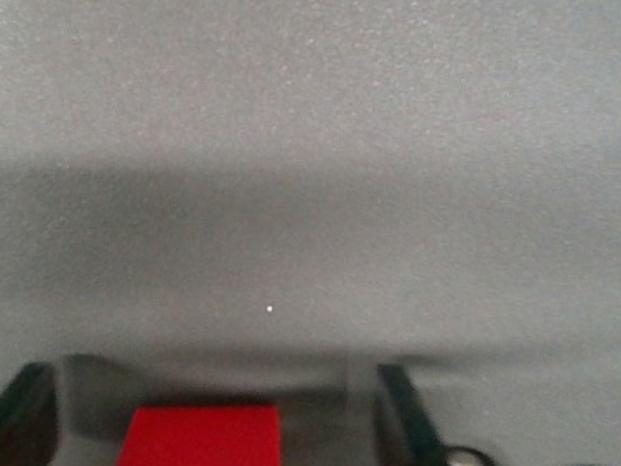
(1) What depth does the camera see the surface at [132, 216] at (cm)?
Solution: 14.7 cm.
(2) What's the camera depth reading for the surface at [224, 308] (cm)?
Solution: 15.4 cm.
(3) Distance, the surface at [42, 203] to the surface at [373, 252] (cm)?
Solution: 7.9 cm.
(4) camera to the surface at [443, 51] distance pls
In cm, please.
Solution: 14.5 cm.
